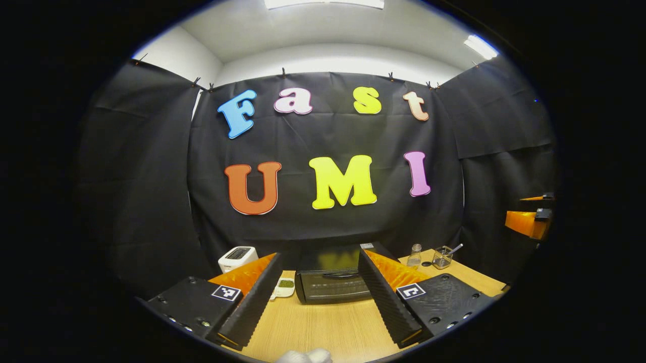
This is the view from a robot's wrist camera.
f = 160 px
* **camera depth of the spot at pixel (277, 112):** 0.799 m.
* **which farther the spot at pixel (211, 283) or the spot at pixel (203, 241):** The spot at pixel (203, 241).
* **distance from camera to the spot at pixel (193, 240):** 0.604 m.
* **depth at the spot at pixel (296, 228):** 0.760 m.
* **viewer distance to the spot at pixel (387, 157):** 0.812 m.
